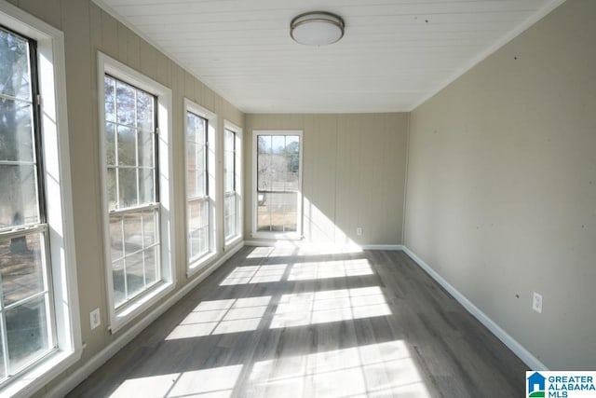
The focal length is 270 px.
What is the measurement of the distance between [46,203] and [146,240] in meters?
1.00

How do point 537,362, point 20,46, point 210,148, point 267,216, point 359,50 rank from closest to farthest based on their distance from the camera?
point 20,46, point 537,362, point 359,50, point 210,148, point 267,216

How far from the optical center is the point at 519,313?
2062 millimetres

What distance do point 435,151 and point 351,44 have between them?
81.2 inches

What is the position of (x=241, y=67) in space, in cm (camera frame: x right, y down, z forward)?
(-63, -147, 299)

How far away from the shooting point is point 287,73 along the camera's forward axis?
10.2ft

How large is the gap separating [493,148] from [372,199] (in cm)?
260

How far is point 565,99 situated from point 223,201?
3.78m

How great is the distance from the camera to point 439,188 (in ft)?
11.6

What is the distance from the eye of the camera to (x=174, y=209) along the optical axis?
110 inches

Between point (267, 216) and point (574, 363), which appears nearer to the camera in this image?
point (574, 363)

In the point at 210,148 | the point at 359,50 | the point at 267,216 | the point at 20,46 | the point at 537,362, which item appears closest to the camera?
the point at 20,46

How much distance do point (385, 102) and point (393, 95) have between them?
357 mm

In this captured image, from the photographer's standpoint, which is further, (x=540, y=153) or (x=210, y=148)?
(x=210, y=148)

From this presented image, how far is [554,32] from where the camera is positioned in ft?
5.92

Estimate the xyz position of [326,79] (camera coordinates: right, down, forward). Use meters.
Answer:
(0.35, -1.46, 3.28)

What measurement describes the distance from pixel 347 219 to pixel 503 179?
2.92 metres

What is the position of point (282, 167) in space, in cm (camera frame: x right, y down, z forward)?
(-30, -61, 516)

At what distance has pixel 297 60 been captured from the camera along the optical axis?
2748 millimetres

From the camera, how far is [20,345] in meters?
1.48

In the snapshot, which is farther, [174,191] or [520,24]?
[174,191]

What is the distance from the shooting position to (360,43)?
2365mm

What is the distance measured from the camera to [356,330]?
239 centimetres
